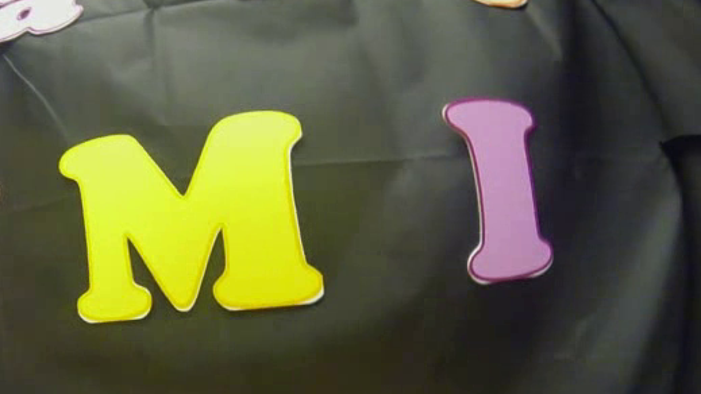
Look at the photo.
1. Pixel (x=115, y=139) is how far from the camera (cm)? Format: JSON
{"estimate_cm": 59}
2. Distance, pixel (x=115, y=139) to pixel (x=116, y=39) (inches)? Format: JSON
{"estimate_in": 9}
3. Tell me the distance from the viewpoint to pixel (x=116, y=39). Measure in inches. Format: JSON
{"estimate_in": 25}
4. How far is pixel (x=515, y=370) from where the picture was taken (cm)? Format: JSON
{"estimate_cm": 65}
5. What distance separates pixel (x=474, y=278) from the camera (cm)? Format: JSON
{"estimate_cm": 64}
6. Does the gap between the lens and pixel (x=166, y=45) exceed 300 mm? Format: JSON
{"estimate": true}
